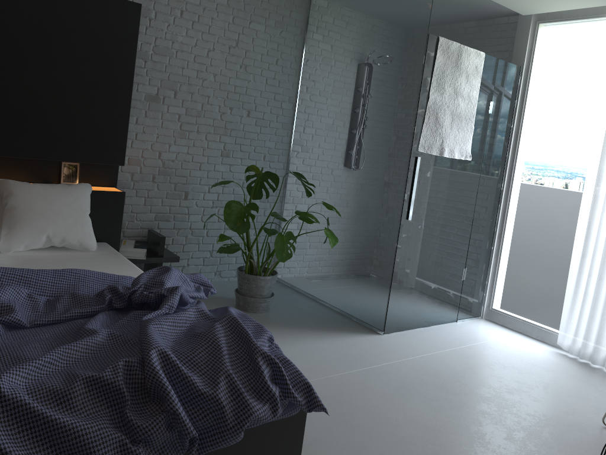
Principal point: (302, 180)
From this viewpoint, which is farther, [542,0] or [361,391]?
[542,0]

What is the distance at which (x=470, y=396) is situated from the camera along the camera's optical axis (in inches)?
114

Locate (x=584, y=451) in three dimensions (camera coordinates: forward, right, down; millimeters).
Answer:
(2473, 1331, 1278)

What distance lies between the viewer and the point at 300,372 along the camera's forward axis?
1744mm

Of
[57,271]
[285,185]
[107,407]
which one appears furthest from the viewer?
[285,185]

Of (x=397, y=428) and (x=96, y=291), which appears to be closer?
(x=96, y=291)

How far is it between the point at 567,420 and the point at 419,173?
1.69 meters

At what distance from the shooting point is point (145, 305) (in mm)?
2085

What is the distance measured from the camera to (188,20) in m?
3.96

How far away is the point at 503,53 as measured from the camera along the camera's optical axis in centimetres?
447

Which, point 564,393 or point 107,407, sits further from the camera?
point 564,393

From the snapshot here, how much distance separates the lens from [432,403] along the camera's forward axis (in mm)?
2746

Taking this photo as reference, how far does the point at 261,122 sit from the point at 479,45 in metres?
2.06

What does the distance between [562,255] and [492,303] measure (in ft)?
2.34

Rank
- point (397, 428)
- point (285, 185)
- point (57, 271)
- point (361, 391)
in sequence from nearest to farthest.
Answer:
point (57, 271), point (397, 428), point (361, 391), point (285, 185)

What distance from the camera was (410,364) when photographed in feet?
10.6

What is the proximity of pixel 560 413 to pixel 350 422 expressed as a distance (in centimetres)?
123

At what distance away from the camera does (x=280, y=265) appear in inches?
185

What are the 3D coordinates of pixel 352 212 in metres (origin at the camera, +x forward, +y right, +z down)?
(4.00, 0.38, 0.24)

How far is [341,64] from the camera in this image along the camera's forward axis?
4210 mm

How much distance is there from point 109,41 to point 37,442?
109 inches

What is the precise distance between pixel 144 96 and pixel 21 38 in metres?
0.90

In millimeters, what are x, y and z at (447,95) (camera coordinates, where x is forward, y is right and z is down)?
(3711, 1027, -608)
